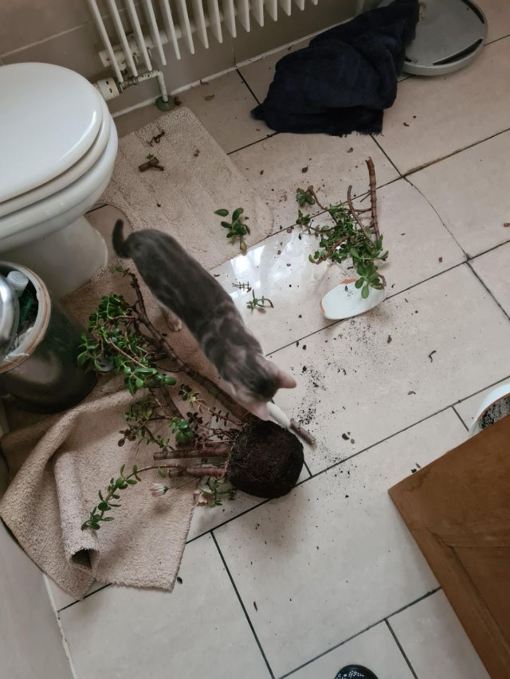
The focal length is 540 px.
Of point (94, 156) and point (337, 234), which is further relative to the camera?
point (337, 234)

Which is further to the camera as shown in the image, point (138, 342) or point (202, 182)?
point (202, 182)

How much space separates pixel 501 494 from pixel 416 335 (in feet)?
2.38

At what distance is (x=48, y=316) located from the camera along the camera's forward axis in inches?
49.0

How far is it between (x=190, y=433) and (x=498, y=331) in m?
0.91

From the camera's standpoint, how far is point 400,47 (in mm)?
1783

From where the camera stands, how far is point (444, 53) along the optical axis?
1849 millimetres

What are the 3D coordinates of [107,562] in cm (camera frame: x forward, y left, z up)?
(134, 37, -56)

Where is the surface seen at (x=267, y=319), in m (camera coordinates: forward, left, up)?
(1.59, -0.04, 0.06)

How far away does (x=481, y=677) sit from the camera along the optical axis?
4.06 feet

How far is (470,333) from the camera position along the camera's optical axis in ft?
5.05

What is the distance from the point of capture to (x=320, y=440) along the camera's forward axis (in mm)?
1439

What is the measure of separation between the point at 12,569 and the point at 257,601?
57cm

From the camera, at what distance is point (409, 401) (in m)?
1.47

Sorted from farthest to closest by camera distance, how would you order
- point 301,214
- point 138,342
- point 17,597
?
point 301,214, point 138,342, point 17,597

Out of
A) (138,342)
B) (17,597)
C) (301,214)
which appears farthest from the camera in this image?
(301,214)

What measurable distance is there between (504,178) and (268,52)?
937 millimetres

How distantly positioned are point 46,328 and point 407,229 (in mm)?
1090

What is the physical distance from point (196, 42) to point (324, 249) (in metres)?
0.84

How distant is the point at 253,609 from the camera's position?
1.30 m

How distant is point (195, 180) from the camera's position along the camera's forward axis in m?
1.78

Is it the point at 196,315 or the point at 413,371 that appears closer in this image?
the point at 196,315

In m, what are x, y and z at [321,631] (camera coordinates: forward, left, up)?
(1.28, -0.16, -0.69)
